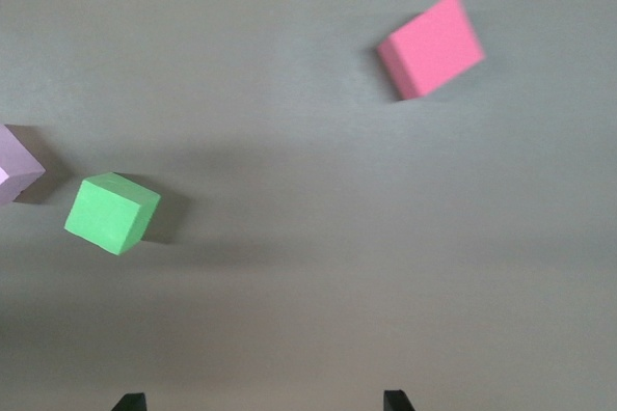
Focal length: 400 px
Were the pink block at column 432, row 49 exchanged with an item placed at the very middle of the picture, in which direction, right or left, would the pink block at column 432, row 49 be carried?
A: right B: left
B
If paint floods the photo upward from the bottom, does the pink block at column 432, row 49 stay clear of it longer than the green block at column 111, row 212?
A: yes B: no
A
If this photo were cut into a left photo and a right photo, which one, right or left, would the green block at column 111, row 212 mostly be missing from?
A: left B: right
B
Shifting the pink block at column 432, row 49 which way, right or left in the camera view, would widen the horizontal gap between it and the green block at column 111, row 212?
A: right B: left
A
